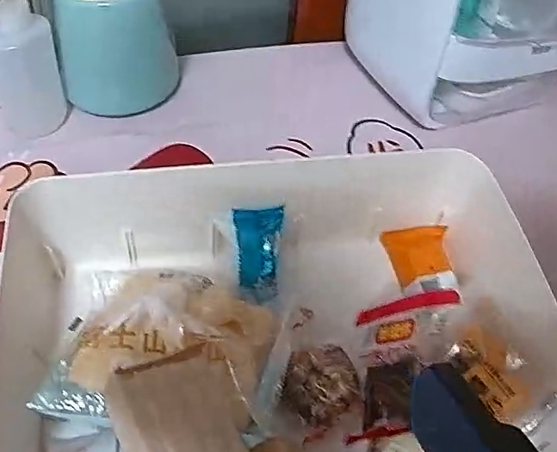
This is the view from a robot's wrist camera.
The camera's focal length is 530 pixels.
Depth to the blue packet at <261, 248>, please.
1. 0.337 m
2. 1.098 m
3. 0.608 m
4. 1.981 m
1

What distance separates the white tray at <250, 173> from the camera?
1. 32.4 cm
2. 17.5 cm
1

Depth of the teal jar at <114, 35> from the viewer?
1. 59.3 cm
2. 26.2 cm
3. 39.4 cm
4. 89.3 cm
3

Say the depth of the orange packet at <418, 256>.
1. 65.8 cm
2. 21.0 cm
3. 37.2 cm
3

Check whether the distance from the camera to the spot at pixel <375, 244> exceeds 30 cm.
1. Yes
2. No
1

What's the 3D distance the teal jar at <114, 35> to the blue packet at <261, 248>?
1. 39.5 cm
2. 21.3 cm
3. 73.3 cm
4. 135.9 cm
2

